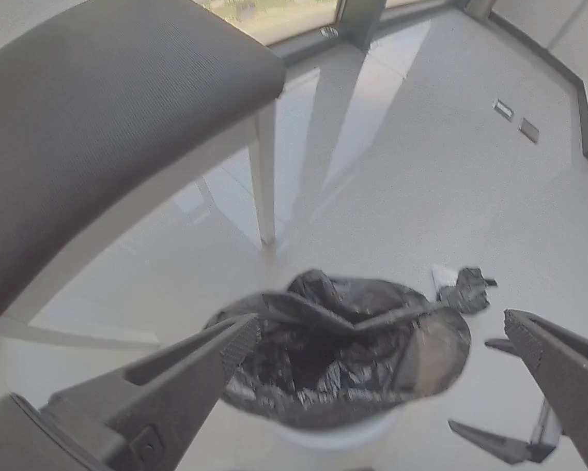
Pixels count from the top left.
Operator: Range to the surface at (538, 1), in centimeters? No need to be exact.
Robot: Roughly 101 centimeters
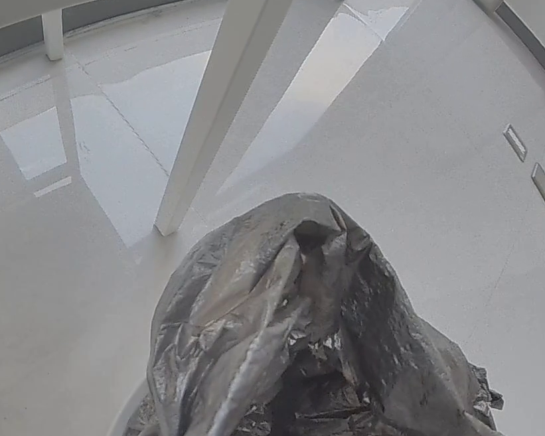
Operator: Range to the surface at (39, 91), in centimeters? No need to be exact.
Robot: Roughly 44 centimeters
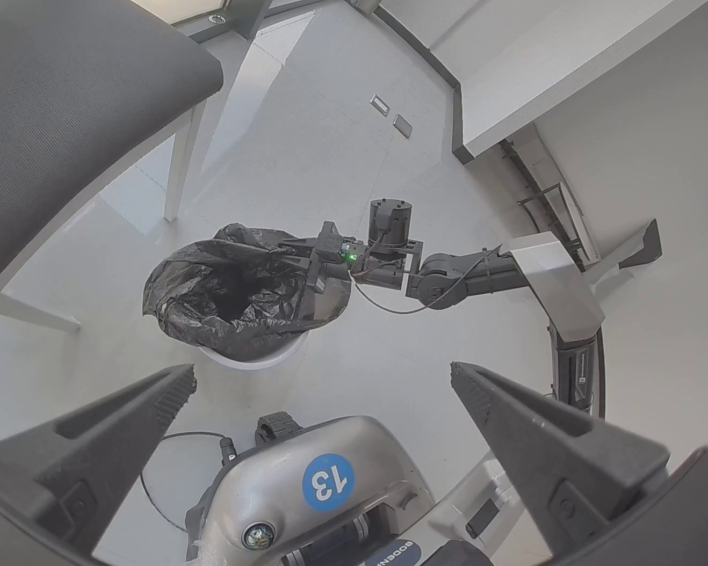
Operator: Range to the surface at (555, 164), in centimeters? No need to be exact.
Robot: Roughly 232 centimeters
